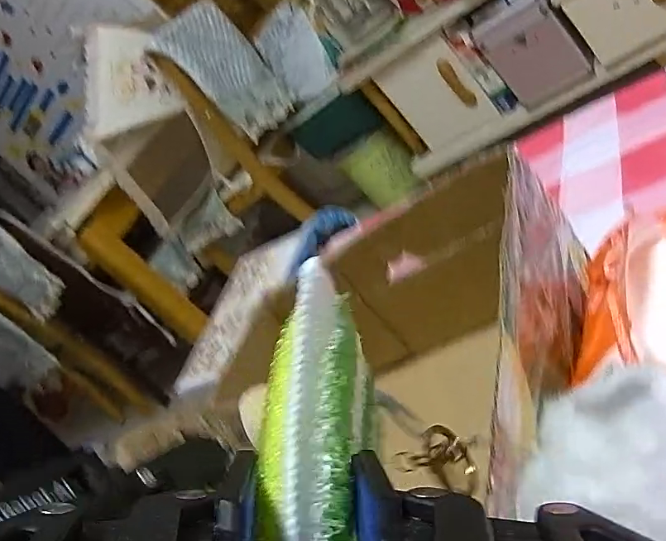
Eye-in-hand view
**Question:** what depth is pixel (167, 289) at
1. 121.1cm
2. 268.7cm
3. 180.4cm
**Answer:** 3.

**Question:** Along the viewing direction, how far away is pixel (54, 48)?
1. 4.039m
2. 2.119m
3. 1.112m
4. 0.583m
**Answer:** 2.

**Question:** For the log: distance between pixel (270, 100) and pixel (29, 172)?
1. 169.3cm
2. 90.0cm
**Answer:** 1.

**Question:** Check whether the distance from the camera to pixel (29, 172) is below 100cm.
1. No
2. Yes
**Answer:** 1.

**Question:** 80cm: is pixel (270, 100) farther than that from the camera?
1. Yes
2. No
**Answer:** 1.

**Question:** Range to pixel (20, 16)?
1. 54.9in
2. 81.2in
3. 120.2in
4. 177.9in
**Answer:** 2.

